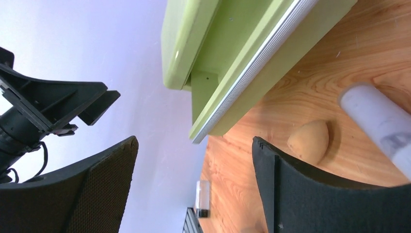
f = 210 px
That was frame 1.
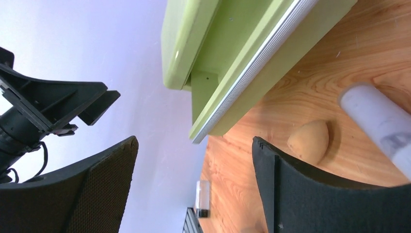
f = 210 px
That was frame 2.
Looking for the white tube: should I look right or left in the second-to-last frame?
right
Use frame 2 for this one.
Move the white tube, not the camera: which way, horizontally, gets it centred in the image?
left
